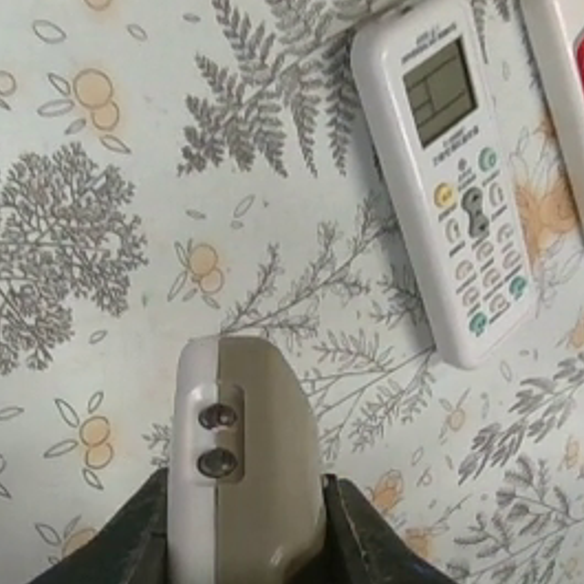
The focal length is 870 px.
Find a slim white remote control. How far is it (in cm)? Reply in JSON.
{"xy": [426, 100], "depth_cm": 28.0}
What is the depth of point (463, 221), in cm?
30.2
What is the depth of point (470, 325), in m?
0.318
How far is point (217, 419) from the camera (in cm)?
11.8
